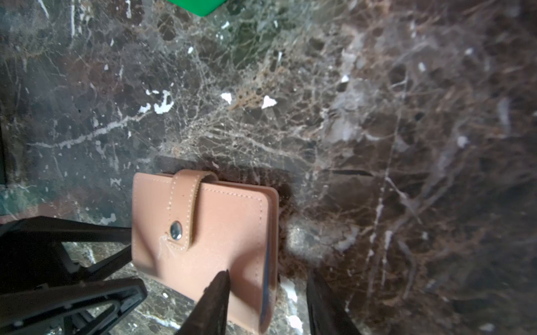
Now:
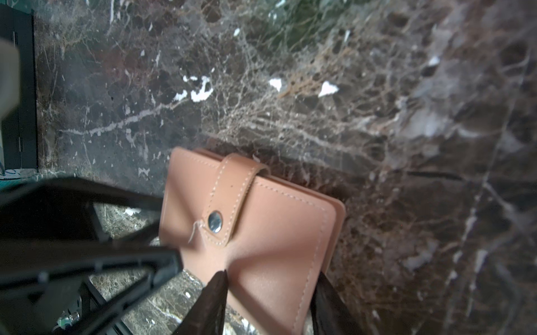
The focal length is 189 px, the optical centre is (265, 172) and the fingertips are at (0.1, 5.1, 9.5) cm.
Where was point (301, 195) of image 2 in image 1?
[241, 192]
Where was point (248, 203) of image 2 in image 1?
[200, 207]
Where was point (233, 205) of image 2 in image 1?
[187, 210]
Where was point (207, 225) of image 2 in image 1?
[170, 236]
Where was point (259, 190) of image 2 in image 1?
[207, 194]
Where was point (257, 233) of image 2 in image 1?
[212, 232]
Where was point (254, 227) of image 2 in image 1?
[209, 227]
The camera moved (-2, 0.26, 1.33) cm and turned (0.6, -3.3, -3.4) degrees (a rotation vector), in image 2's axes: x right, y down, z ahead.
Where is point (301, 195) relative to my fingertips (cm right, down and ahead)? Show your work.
In image 1: (241, 192)
Lens distortion: small
With the camera's turn undone = (241, 192) rotated by (-0.6, 3.3, 3.4) degrees = (251, 193)
Parallax in x = 251 − 301 = -50 px
Pixels from centre = 251 − 265 = -14 px
Depth = (focal length × move right − pixels from centre × move ahead) ÷ parallax = (189 × (-2) − (-14) × 1.33) ÷ (-50) = (-378 − (-18.62)) ÷ (-50) = -359.38 ÷ (-50) = 7.2 cm
Right of the camera = (x − centre x) × depth ÷ focal length = (301 − 265) × 7.2 ÷ 189 = 1.4 cm
Down from the camera = (y − centre y) × depth ÷ focal length = (195 − 172) × 7.2 ÷ 189 = 0.9 cm
Offset = (right, down, depth) − fingertips = (1.4, 0.9, 7.2) − (0.1, 5.1, 9.5) = (1.3, -4.2, -2.3) cm
Between the fingers? no
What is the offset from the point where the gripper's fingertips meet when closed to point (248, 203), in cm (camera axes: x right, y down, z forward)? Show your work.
In image 1: (200, 207)
Lens distortion: small
With the camera's turn undone = (200, 207) rotated by (-0.6, 3.3, 3.4) degrees = (210, 205)
Parallax in x = 210 − 248 = -38 px
Pixels from centre = 210 − 265 = -55 px
Depth = (focal length × move right − pixels from centre × move ahead) ÷ parallax = (189 × (-2) − (-55) × 1.33) ÷ (-38) = (-378 − (-73.15)) ÷ (-38) = -304.85 ÷ (-38) = 8.0 cm
Right of the camera = (x − centre x) × depth ÷ focal length = (248 − 265) × 8.0 ÷ 189 = -0.7 cm
Down from the camera = (y − centre y) × depth ÷ focal length = (203 − 172) × 8.0 ÷ 189 = 1.3 cm
Offset = (right, down, depth) − fingertips = (-0.7, 1.3, 8.0) − (0.1, 5.1, 9.5) = (-0.8, -3.8, -1.5) cm
Between the fingers? no
